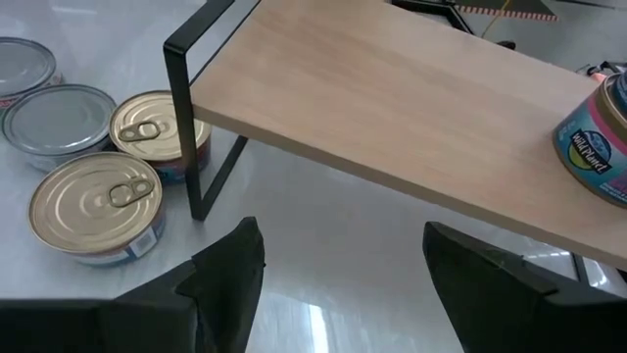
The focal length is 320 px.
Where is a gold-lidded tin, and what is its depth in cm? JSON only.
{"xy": [96, 216], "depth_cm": 23.3}
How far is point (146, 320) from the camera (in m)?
0.04
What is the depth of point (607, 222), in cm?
19.1
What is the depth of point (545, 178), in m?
0.20
